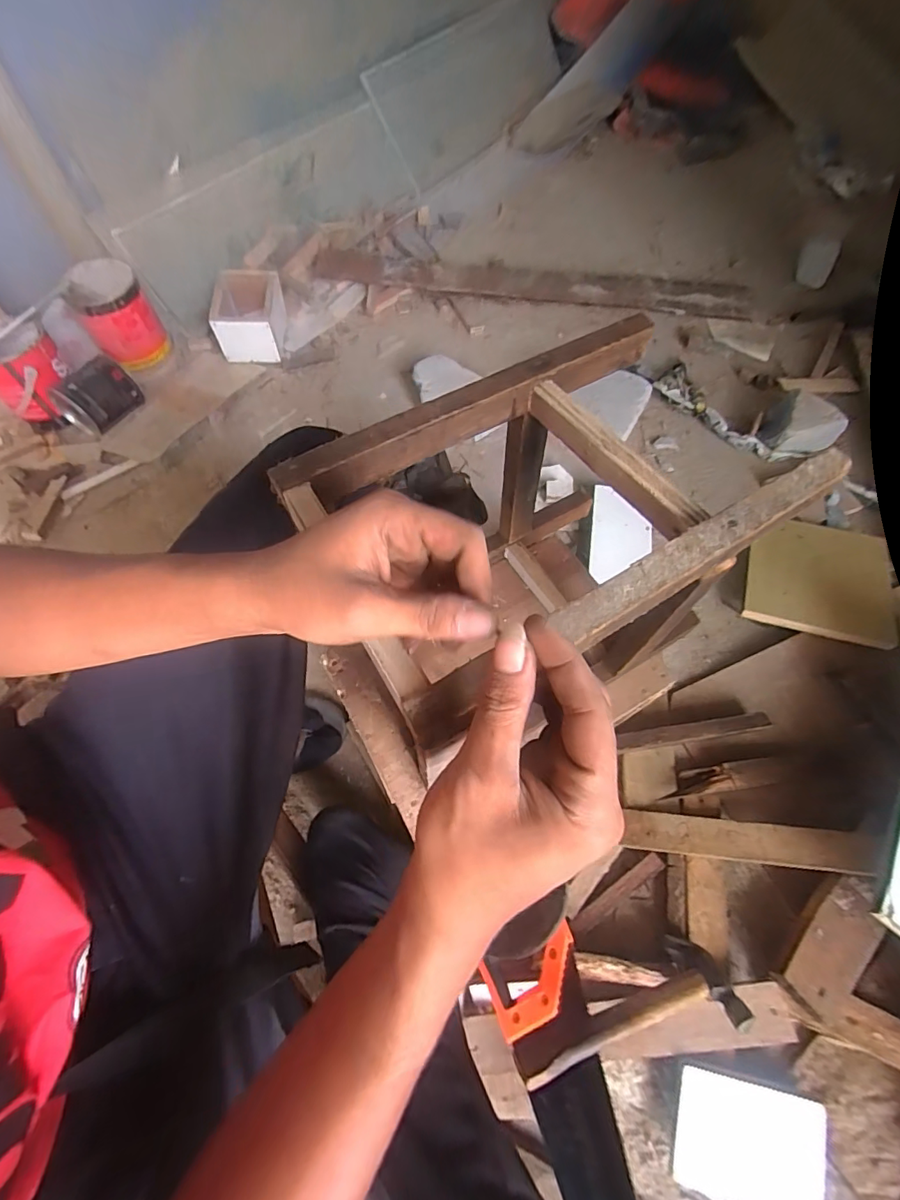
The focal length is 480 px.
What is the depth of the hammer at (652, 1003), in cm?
48.7
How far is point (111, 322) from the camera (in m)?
1.002
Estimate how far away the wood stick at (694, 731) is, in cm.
67.3
